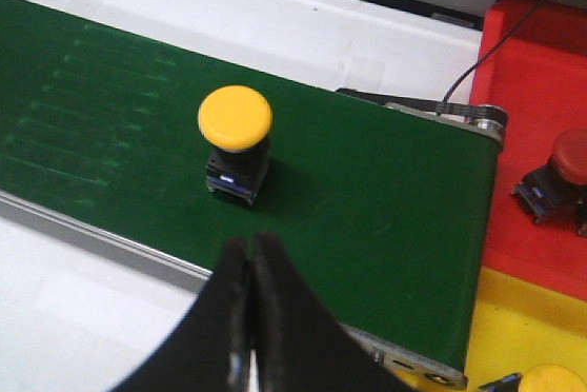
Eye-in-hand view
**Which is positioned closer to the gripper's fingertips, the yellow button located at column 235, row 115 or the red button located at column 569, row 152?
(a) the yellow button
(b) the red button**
a

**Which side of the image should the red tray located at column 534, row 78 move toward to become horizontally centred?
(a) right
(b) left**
b

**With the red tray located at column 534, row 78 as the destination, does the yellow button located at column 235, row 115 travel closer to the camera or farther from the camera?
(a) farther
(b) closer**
a

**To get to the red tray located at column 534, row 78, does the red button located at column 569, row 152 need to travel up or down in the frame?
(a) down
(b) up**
b

